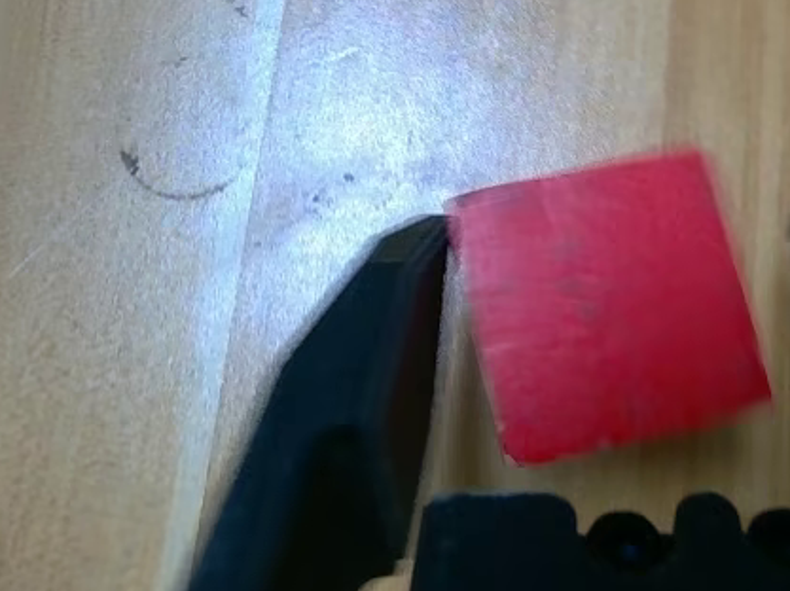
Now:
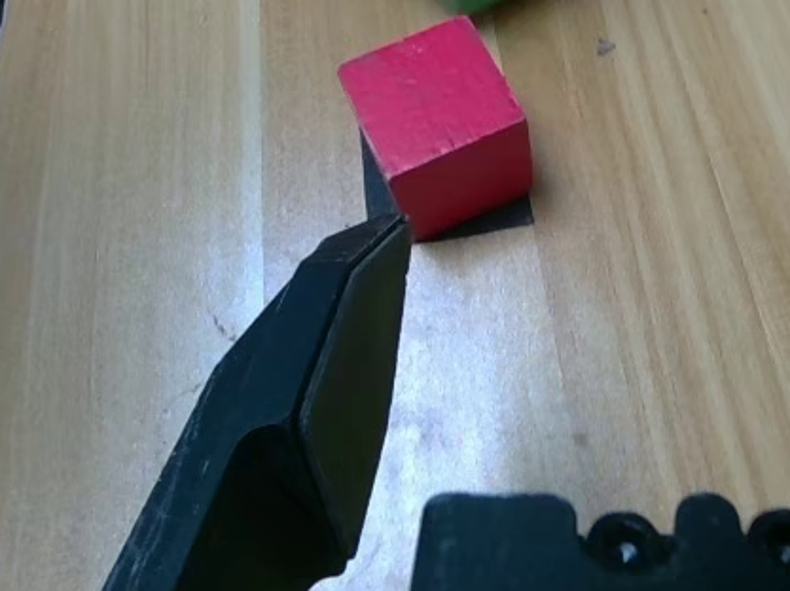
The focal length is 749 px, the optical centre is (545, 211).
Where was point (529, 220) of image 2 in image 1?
out of view
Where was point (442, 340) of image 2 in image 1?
[513, 86]
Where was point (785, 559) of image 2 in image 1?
on the gripper
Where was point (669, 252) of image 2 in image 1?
out of view
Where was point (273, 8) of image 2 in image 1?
out of view
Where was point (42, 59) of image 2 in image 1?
out of view
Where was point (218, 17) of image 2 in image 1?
out of view
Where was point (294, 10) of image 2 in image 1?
out of view
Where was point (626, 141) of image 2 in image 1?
out of view
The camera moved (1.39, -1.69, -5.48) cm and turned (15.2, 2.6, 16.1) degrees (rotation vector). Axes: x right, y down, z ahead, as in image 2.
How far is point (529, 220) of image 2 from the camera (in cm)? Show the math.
Same point in image 1: out of view, so can't triangulate
Depth ~ 21.9 cm
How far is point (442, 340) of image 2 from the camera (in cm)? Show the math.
Same point in image 1: (513, 86)
Lens distortion: small
Without the rotation = (513, 86) rotated by (-15.2, -2.6, -16.1) degrees = (474, 302)
Disparity in y = 302 - 340 = -38 px
Pixels from centre = 302 - 211 = 91 px
Depth = (focal length * move down - pixels from centre * move ahead) / disparity = (749 * (-1.69) - 91 * (-5.48)) / (-38) = (-1265.81 - (-498.68)) / (-38) = -767.13 / (-38) = 20.2 cm
